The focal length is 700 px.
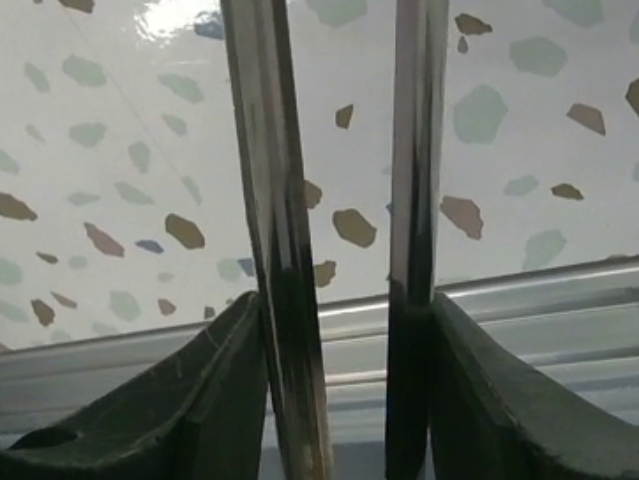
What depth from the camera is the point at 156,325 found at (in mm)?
327

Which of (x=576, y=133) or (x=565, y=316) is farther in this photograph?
(x=565, y=316)

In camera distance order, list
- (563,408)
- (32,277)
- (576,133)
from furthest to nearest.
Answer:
(32,277), (576,133), (563,408)

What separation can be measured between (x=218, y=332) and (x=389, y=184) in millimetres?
129

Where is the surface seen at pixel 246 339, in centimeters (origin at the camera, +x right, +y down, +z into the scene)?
(-1.2, 1.7, 11.7)

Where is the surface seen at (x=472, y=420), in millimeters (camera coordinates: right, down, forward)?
(19, 23, 87)

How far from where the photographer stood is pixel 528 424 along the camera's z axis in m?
0.078

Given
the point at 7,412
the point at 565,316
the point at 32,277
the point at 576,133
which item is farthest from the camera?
the point at 7,412

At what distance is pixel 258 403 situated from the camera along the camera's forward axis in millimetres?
126

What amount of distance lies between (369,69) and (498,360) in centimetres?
12.8

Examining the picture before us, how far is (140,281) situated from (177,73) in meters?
0.112

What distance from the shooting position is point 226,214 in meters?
0.267

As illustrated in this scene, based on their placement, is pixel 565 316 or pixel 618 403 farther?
pixel 618 403

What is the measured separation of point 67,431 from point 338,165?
16.8cm

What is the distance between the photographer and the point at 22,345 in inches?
14.58

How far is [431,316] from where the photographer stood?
130mm

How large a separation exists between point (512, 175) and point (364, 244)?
0.207 ft

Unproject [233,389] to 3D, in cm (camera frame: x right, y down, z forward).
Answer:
(-1.2, 2.2, 10.3)

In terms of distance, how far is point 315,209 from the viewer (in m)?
0.252

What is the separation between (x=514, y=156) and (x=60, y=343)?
0.255 metres

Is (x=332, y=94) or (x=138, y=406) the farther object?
(x=332, y=94)

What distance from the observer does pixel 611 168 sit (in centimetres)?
21.0

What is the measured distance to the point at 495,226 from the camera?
0.238 meters
